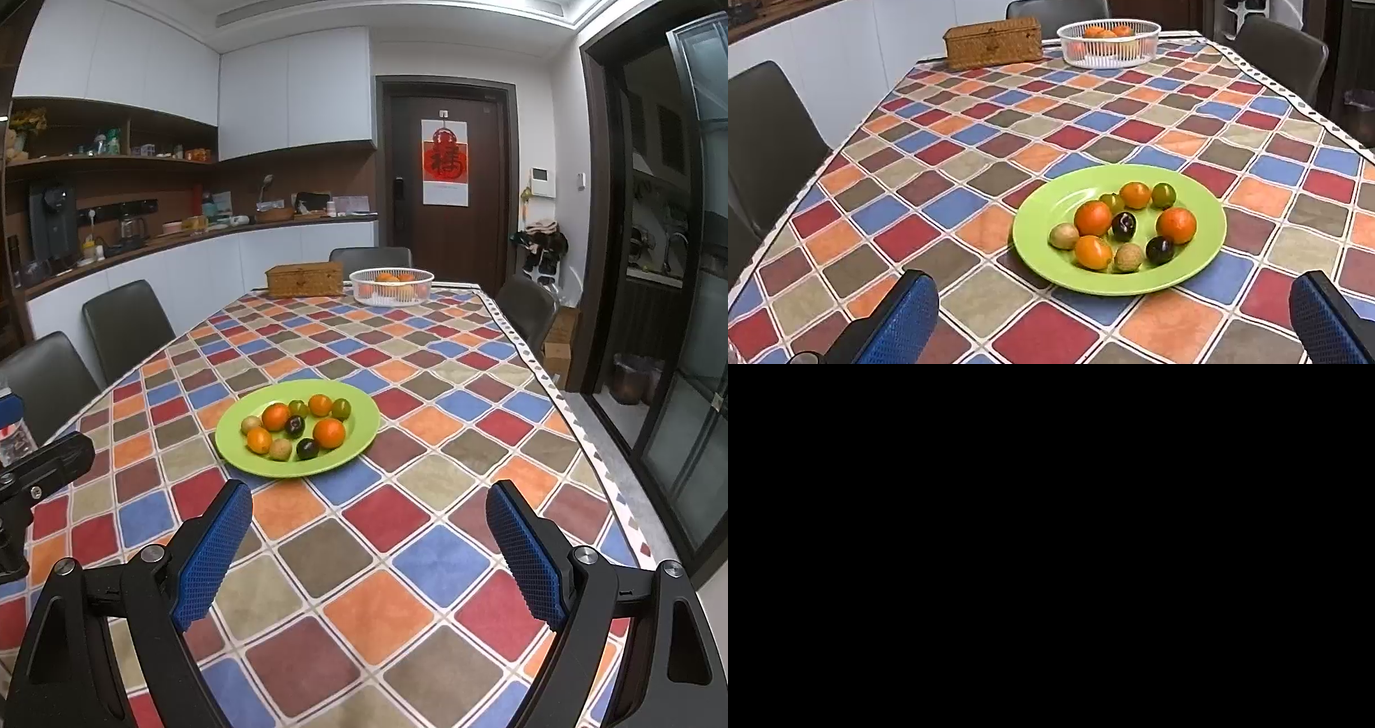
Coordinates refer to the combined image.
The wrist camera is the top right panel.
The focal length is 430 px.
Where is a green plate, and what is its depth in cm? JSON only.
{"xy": [1189, 271], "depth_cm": 36.8}
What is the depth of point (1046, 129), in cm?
69.9
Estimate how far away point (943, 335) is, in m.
0.326
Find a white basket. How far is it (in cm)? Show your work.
Position in the image: (1110, 51)
Edge pixels: (1060, 43), (1157, 43)
Size in the image = 1157 − 1060 = 97 px
True size ≈ 23.5 cm
Distance from the camera = focal length × true size ÷ size in the image = 430 × 23.5 ÷ 97 = 104.2 cm
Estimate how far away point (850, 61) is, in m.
1.566
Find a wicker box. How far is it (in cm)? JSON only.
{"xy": [994, 43], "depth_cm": 105.0}
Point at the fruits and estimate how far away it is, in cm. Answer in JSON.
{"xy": [1120, 229], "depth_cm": 42.3}
